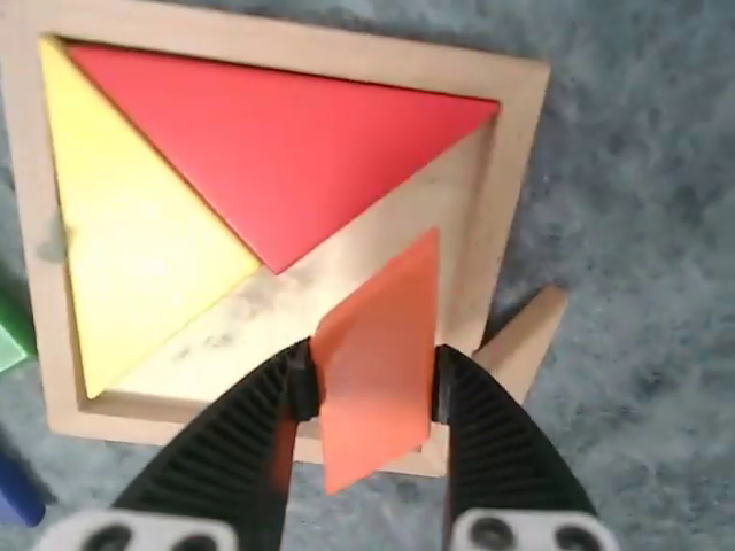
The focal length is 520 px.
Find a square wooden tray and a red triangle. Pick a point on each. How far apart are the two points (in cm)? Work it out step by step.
Square wooden tray: pixel (484, 167), depth ~ 12.6 cm
Red triangle: pixel (289, 154), depth ~ 12.0 cm
Difference across the image ~ 4.6 cm
Depth difference = 12.6 - 12.0 = 0.6 cm
Total distance = sqrt(difference across the image**2 + depth difference**2) = sqrt(4.6**2 + 0.6**2) = 4.6 cm
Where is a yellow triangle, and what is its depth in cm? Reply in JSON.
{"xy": [154, 258], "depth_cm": 13.4}
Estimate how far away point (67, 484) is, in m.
0.17
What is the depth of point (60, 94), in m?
0.12
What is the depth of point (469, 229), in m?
0.13
